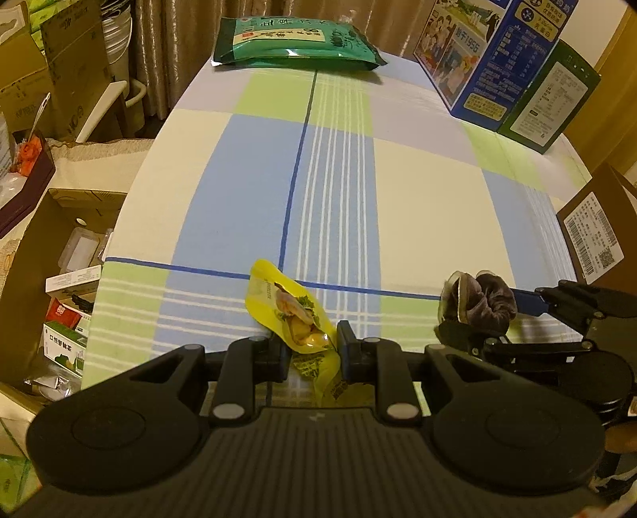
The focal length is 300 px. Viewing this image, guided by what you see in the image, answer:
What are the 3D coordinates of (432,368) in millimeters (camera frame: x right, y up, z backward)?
(36, -34, -83)

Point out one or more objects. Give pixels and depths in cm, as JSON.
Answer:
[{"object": "checked tablecloth", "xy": [418, 187], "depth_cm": 27.2}, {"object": "yellow snack pouch", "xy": [292, 309], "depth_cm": 13.3}]

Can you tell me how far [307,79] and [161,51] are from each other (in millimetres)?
1130

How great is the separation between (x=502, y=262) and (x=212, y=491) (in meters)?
0.29

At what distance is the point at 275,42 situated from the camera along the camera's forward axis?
29.6 cm

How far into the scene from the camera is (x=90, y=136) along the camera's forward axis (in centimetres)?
65.9

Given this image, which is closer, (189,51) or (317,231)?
(317,231)

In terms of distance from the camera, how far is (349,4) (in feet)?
2.84

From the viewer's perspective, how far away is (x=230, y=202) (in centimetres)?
21.9

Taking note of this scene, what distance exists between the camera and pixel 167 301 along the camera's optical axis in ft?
0.57

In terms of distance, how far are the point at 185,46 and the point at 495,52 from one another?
1.25 metres

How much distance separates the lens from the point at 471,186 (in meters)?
0.29

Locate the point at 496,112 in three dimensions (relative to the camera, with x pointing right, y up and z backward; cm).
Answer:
(26.8, 21.8, -34.9)

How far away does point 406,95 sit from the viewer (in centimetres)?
36.1

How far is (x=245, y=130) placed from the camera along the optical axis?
0.26 meters

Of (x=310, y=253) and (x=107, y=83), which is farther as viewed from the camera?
(x=107, y=83)

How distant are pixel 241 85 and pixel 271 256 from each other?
224mm

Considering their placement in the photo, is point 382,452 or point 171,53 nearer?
point 382,452
